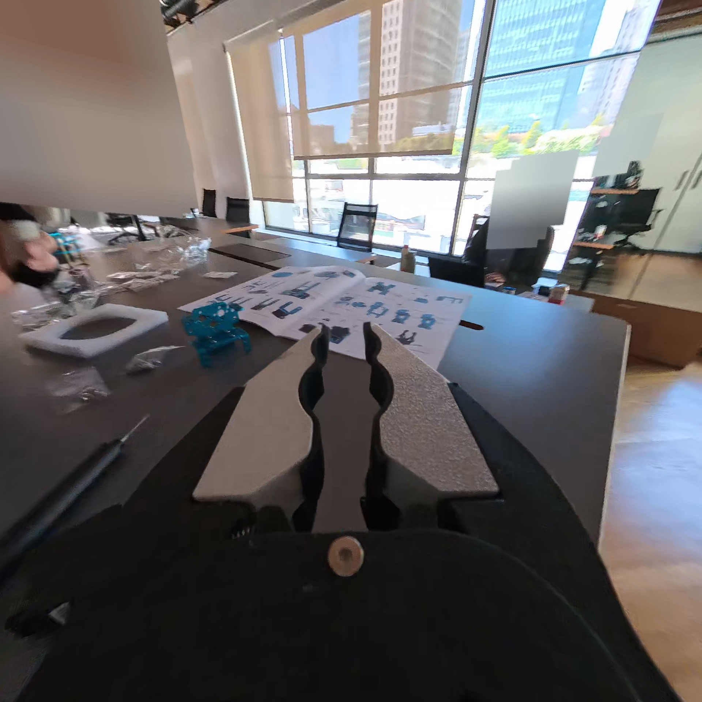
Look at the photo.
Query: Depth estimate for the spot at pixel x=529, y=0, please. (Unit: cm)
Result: 235.1 cm
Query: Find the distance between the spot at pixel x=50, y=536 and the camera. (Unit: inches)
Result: 6.9 in
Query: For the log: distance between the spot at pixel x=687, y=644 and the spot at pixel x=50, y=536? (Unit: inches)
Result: 63.0 in
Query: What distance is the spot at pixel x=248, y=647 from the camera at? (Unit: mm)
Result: 41 mm
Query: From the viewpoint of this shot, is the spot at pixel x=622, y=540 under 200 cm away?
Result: yes
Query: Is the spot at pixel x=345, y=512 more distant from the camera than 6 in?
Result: yes
